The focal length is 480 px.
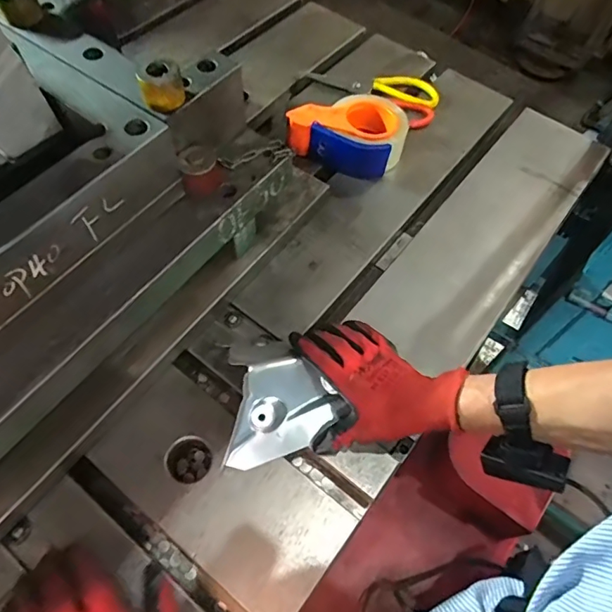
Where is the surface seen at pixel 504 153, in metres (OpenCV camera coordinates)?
(0.301, -0.232, 0.731)

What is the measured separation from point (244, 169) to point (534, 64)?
7.513ft

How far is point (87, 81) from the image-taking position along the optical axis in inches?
18.35

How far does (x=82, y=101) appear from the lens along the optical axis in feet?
1.456

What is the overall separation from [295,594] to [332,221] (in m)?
0.451

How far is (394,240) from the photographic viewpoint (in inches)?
28.41

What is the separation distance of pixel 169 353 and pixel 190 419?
0.269ft

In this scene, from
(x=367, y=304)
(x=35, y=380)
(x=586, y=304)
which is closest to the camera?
(x=35, y=380)

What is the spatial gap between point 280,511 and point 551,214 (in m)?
0.540

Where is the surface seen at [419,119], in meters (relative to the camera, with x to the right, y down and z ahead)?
(0.179, -0.295, 0.761)

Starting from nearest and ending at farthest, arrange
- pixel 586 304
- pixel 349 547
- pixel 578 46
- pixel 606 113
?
pixel 349 547
pixel 586 304
pixel 606 113
pixel 578 46

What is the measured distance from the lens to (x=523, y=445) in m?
0.417

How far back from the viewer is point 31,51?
1.541ft

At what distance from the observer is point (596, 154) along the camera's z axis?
747mm

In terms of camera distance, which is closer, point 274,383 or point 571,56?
point 274,383

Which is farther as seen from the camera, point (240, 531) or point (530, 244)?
point (530, 244)

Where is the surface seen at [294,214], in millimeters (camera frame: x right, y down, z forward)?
(-15, -118, 623)

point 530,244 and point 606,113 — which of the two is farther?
point 606,113

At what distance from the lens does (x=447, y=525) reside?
0.560m

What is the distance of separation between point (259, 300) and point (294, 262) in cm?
7.4

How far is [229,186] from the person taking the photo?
522 millimetres

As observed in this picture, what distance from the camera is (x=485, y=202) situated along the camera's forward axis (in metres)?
0.671

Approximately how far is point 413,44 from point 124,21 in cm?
153.2
